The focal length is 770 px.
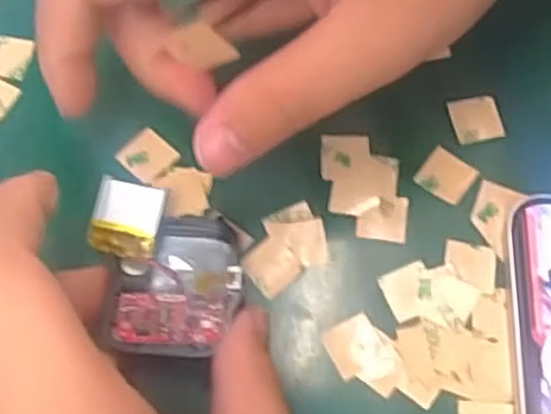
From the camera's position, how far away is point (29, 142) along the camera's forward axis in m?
0.256

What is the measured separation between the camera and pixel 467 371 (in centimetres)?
22.0

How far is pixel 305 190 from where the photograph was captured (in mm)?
243

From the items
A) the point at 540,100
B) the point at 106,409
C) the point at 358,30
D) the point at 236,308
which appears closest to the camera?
the point at 106,409

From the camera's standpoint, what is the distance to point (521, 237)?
228mm

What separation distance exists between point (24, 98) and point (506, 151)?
15.9cm

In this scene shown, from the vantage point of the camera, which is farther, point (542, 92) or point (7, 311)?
point (542, 92)

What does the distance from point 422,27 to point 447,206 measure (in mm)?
69

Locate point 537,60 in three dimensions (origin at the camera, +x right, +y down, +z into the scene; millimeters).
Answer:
(88, -50, 259)

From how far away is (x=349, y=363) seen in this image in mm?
221

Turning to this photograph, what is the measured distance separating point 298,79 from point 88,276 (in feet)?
0.272

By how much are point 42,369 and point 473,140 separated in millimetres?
158

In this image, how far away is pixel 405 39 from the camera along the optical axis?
188 millimetres

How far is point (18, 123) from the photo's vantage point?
255mm

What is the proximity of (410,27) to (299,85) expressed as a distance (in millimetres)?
30

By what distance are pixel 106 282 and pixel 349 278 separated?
0.072 metres

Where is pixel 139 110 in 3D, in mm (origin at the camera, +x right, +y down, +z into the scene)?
(-45, -32, 257)

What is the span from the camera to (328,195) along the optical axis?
0.242 metres

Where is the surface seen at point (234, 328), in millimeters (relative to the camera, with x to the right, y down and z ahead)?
(-11, 34, 212)

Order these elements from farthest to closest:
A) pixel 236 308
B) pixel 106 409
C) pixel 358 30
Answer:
pixel 236 308 > pixel 358 30 > pixel 106 409

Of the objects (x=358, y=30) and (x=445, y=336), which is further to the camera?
(x=445, y=336)

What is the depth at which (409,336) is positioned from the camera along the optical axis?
22.3 cm
